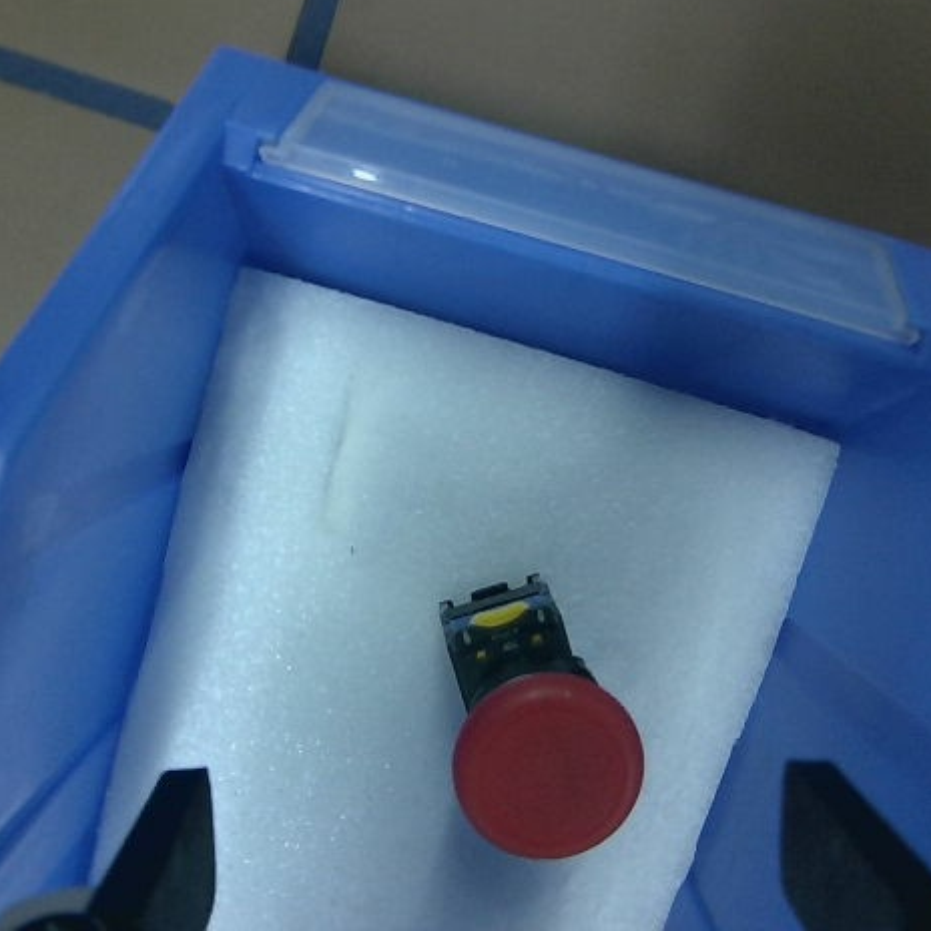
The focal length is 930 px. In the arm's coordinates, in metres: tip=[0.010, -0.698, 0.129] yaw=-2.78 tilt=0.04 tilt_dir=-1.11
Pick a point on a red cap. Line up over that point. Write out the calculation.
Red cap: at (546, 765)
Going straight down, the gripper lands at: (481, 736)
Gap right in the image: about 0.013 m
Gap up in the image: about -0.006 m
Image right, in the arm's axes = (cos(yaw), sin(yaw)) = (cos(-2.78), sin(-2.78)) = (-0.935, -0.354)
Image up, in the arm's axes = (-sin(yaw), cos(yaw)) = (0.354, -0.935)
Move = gap right * image right + gap up * image up = 0.013 * (-0.935, -0.354) + (-0.006) * (0.354, -0.935) = (-0.014, 0.001) m
Goal = tip + move = (0.010, -0.698) + (-0.014, 0.001) = (-0.004, -0.697) m
Distance to move = sqrt((-0.014)^2 + 0.001^2) = 0.014 m
Already lined up (within 0.02 m)? 0.014 < 0.02, so yes
